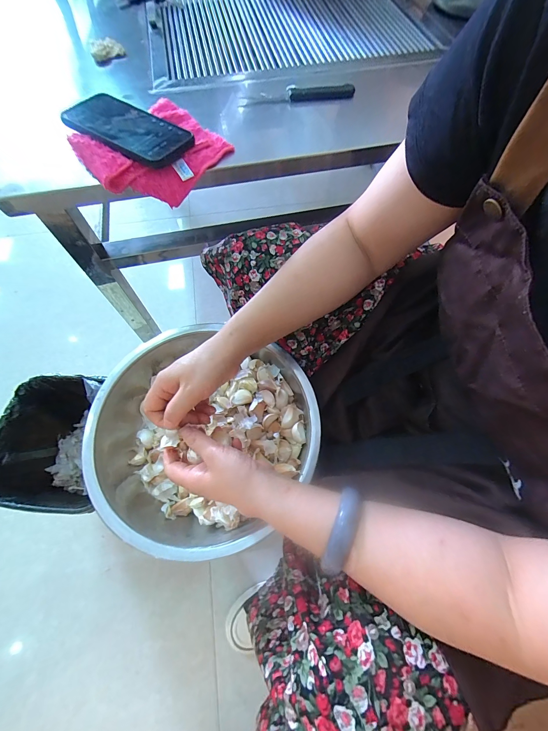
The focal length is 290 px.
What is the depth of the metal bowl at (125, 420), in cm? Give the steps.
Opposite edges: (82, 442), (320, 442)
Actual size across the line of sight ≈ 34.7 cm
Size in pixels = 320 − 82 = 238 px
Distance from the camera = focal length × actual size ÷ size in pixels = 290 × 34.7 ÷ 238 = 42.3 cm
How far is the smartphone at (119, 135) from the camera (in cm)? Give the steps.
Opposite edges: (72, 106), (183, 155)
Actual size across the line of sight ≈ 14.8 cm
Size in pixels = √((183 − 72)² + (155 − 106)²) = 121 px
Distance from the camera = focal length × actual size ÷ size in pixels = 290 × 14.8 ÷ 121 = 35.5 cm
